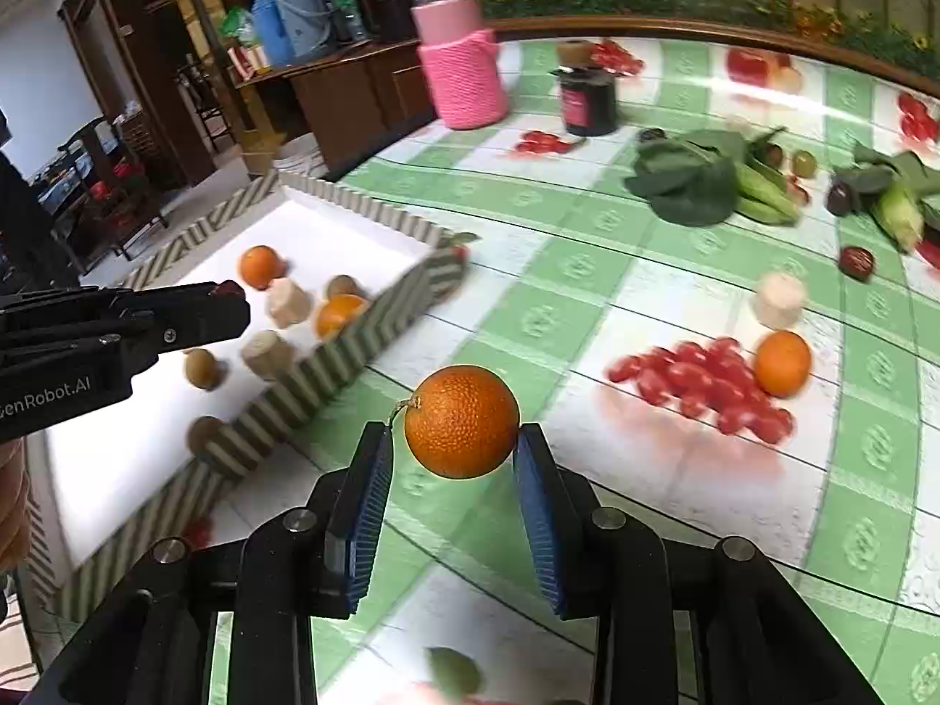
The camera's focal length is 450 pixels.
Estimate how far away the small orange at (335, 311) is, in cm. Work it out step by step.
True span: about 2.8 cm
Opposite edges: (316, 331), (353, 294)
Apparent span = sqrt((353 - 316)^2 + (331 - 294)^2) = 52 px
Depth = focal length * true span / apparent span = 450 * 2.8 / 52 = 24.2 cm
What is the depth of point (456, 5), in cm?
35.5
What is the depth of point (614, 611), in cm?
5.3
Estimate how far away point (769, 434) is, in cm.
15.3
